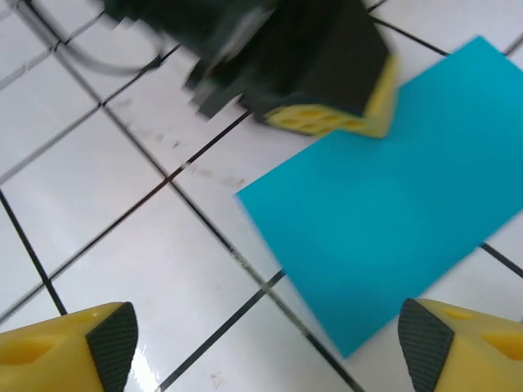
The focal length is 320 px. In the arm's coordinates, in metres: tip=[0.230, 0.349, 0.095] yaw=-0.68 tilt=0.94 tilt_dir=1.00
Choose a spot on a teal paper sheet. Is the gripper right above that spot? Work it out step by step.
Teal paper sheet: pixel (364, 218)
Spot straight below the gripper: (291, 338)
Gap right in the picture ≈ 0.043 m
Gap up in the picture ≈ 0.058 m
Picture right, in the arm's axes = (cos(yaw), sin(yaw)) = (cos(-0.68), sin(-0.68)) = (0.778, -0.629)
Picture up, in the arm's axes = (-sin(yaw), cos(yaw)) = (0.629, 0.778)
Move = gap right × picture right + gap up × picture up = 0.043 × (0.778, -0.629) + 0.058 × (0.629, 0.778) = (0.070, 0.018) m
Target = tip + move = (0.230, 0.349) + (0.070, 0.018) = (0.300, 0.367) m
Length of the move = √(0.070² + 0.018²) = 0.072 m
Lined up (within 0.02 m)? 0.072 ≥ 0.02, so no
